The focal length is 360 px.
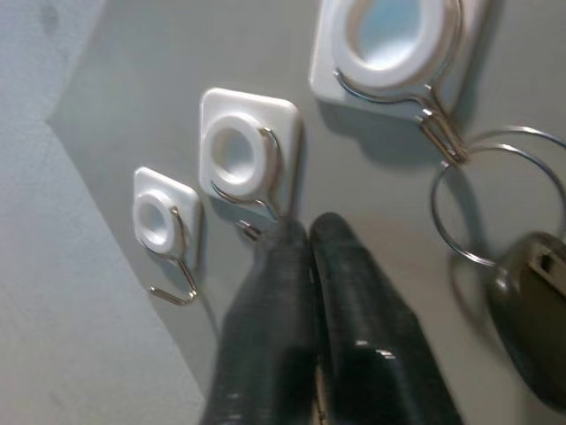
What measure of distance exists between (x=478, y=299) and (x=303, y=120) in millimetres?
72

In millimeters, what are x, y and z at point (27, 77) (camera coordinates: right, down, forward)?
(-152, -78, 213)

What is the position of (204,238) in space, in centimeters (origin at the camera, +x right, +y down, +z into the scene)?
(-3.4, 1.3, 15.4)

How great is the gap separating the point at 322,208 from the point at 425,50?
57 millimetres

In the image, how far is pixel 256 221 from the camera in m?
0.13

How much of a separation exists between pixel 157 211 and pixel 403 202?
103 mm

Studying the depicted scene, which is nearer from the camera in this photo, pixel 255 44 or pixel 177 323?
pixel 255 44

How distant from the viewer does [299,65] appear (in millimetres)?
107

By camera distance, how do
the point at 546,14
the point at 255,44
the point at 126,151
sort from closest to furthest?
the point at 546,14 < the point at 255,44 < the point at 126,151

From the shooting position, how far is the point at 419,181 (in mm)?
99

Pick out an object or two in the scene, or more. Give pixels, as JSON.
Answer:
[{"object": "dark fob", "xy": [531, 291]}]

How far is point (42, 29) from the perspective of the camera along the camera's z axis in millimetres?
189

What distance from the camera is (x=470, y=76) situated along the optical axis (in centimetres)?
8.5

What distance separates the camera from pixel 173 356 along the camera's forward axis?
20.4 cm

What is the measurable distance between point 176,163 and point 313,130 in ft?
0.23

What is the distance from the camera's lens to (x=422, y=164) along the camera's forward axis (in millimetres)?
97

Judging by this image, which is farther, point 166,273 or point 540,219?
point 166,273

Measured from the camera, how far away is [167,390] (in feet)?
0.72
